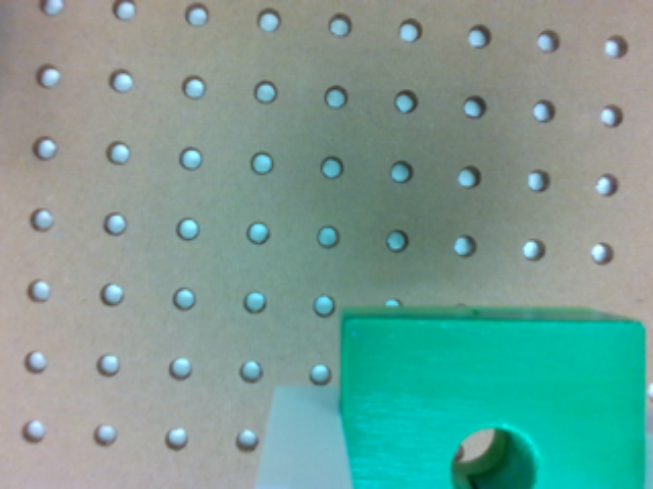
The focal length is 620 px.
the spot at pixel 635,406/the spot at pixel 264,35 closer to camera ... the spot at pixel 635,406
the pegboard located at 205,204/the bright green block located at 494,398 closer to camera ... the bright green block
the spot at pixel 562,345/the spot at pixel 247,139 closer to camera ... the spot at pixel 562,345
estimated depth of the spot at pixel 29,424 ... 0.225 meters
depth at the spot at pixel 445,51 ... 0.227 meters
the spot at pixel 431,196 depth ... 0.228 meters
